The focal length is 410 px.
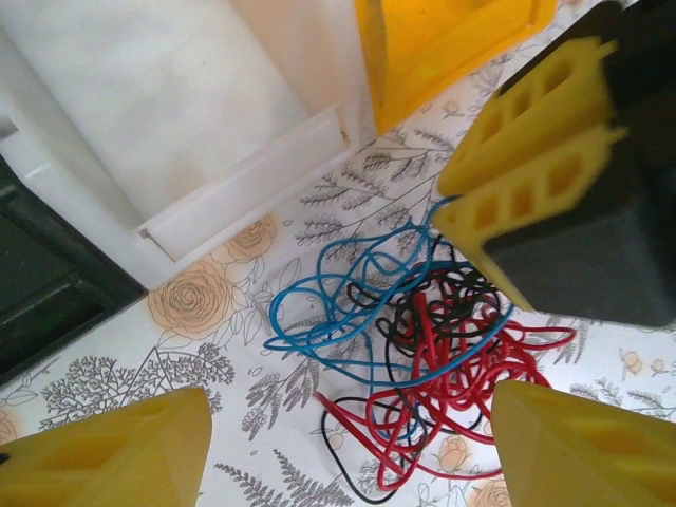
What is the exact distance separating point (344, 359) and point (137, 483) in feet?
0.497

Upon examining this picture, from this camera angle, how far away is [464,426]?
0.728ft

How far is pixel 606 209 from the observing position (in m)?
0.079

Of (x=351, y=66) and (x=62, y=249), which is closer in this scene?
(x=62, y=249)

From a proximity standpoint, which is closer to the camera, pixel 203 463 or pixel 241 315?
pixel 203 463

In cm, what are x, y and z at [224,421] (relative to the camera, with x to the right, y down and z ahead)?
(-5.7, 8.1, 19.8)

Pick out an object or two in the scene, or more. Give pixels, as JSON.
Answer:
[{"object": "cables", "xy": [423, 349]}]

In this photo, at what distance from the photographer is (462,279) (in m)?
0.210

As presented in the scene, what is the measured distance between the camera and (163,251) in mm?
159

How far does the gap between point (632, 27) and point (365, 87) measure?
9.3 centimetres

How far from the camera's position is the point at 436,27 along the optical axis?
0.231 metres

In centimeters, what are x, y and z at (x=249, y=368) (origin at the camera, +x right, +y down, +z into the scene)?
(-4.5, 5.6, 20.2)

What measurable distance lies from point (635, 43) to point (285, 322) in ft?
0.557

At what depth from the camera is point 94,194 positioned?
136mm

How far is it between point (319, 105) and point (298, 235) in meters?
0.064

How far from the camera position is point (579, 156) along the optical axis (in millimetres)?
91

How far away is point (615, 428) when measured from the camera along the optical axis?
0.233 ft

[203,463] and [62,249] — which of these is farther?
[62,249]
